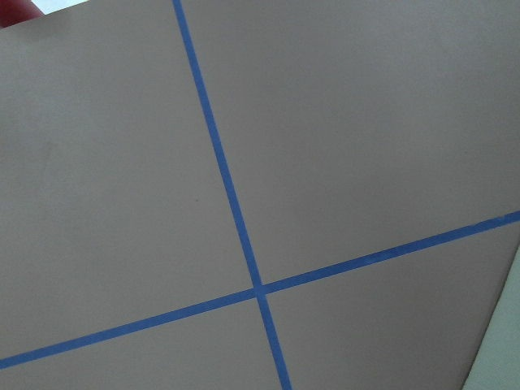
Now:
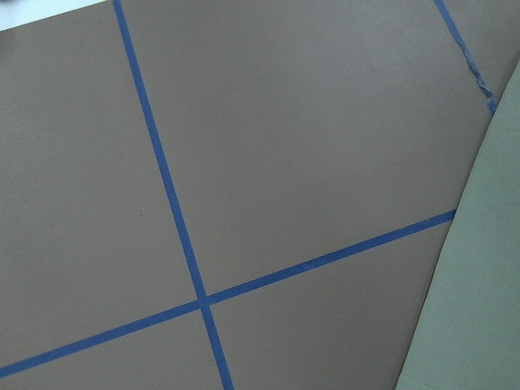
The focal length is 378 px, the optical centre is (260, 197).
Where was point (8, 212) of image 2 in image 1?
[66, 192]
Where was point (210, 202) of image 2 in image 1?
[267, 189]
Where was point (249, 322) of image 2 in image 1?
[305, 315]
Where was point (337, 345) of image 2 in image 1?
[399, 344]
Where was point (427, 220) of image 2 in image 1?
[503, 216]
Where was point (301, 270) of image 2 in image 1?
[363, 263]
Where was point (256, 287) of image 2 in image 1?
[314, 278]
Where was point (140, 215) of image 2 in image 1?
[197, 200]
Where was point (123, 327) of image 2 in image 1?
[177, 312]
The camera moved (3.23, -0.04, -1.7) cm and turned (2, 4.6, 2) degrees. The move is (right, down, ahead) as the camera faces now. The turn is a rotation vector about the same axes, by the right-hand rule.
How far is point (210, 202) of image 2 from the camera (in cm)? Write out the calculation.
Match in image 1: (267, 189)
Lens distortion: small
Corrected for the turn = (267, 189) rotated by (-2, -4.6, -2) degrees = (237, 202)
Parallax in x = 237 - 210 = 27 px
Pixels from centre = 237 - 260 = -23 px
Depth = (focal length * move right - pixels from centre * move ahead) / parallax = (378 * 3.23 - (-23) * (-1.7)) / 27 = (1220.94 - 39.1) / 27 = 1181.84 / 27 = 43.8 cm
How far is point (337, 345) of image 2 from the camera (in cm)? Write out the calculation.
Match in image 1: (399, 344)
Lens distortion: small
Corrected for the turn = (399, 344) rotated by (-2, -4.6, -2) degrees = (372, 351)
Parallax in x = 372 - 337 = 35 px
Pixels from centre = 372 - 260 = 112 px
Depth = (focal length * move right - pixels from centre * move ahead) / parallax = (378 * 3.23 - 112 * (-1.7)) / 35 = (1220.94 - (-190.4)) / 35 = 1411.34 / 35 = 40.3 cm
